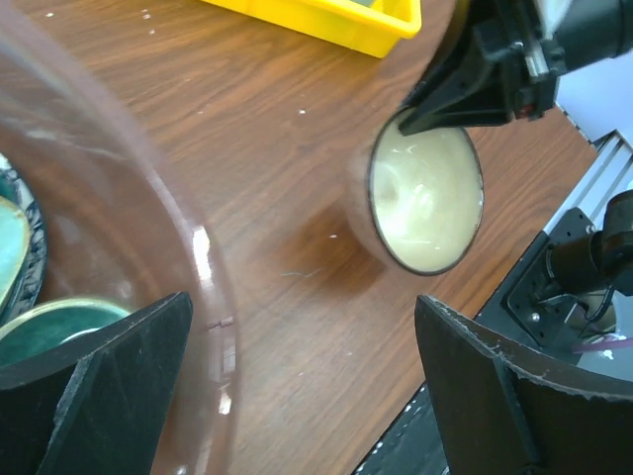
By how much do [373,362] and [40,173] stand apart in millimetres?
324

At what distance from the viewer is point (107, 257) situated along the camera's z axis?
11.96 inches

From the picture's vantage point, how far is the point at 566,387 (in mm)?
65

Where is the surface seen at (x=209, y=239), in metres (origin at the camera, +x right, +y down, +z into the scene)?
(-0.053, 0.000, 0.178)

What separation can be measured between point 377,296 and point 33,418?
328mm

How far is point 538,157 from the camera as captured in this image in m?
0.53

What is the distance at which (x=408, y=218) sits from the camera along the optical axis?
339mm

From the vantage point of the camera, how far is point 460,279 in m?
0.42

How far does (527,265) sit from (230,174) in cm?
35.2

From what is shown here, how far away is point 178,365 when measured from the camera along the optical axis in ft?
0.44

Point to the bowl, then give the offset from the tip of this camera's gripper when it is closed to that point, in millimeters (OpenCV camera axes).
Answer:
(425, 198), offset (101, -62, 198)

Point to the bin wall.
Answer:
(148,218)

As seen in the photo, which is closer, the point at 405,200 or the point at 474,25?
the point at 474,25

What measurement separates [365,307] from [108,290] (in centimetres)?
22.1

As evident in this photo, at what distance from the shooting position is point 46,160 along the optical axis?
12.24 inches

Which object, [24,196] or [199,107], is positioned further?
[199,107]

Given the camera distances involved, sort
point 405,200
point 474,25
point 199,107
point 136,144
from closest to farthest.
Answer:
point 136,144, point 474,25, point 405,200, point 199,107

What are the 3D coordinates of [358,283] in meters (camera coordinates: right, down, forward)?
(0.035, 0.041, 0.374)

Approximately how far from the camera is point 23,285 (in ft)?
0.78
